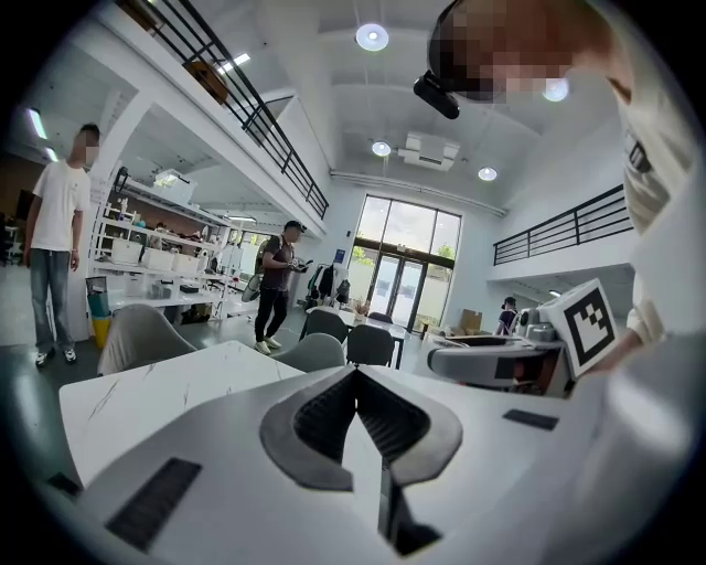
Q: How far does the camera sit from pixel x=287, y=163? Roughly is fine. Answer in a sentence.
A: The depth is 3.0 metres.
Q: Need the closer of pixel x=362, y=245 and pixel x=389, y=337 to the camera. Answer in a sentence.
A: Pixel x=389, y=337 is closest.
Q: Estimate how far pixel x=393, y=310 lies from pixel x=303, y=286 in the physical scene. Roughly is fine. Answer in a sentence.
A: It comes to 3.1 metres.
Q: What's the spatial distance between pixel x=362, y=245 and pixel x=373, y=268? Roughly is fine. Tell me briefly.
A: Best guess: 0.9 metres.
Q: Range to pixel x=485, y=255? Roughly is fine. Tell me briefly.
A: Around 4.7 metres.
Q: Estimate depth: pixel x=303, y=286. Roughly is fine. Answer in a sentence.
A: Its depth is about 5.5 metres.
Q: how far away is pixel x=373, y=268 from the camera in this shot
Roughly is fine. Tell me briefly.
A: About 5.4 metres from the camera.
